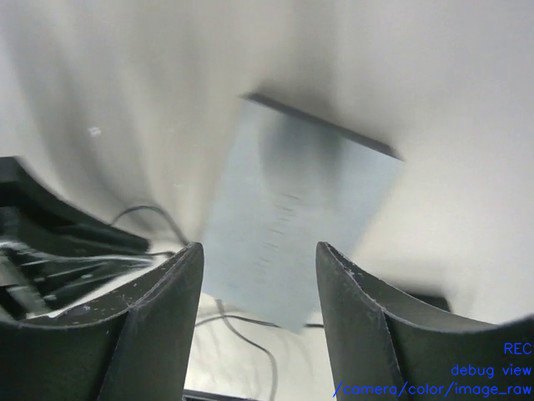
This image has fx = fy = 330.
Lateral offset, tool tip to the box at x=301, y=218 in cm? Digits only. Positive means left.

-2.6

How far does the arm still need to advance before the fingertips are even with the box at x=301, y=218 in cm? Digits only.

5.2

